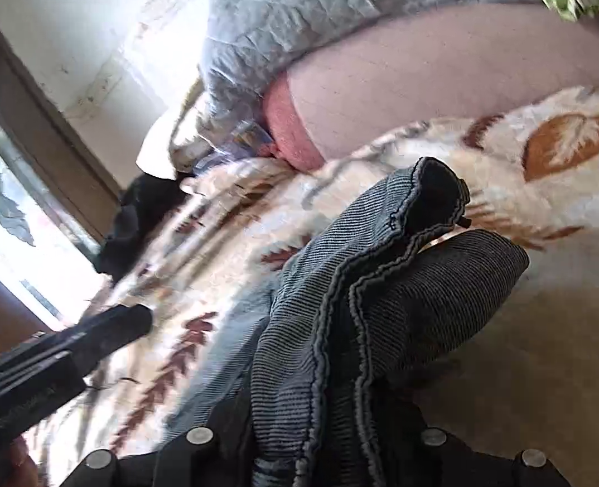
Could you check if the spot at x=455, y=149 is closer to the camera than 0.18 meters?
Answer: No.
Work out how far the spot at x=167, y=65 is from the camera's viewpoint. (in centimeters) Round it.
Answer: The camera is 90 centimeters from the spot at x=167, y=65.
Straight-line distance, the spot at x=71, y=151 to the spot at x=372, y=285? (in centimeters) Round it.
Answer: About 140 centimeters, straight-line.
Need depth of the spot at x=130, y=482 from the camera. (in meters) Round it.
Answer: Estimated at 0.06 meters.
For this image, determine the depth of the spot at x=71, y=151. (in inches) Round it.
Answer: Estimated at 43 inches.
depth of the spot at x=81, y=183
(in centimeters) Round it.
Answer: I'd estimate 111 centimeters.
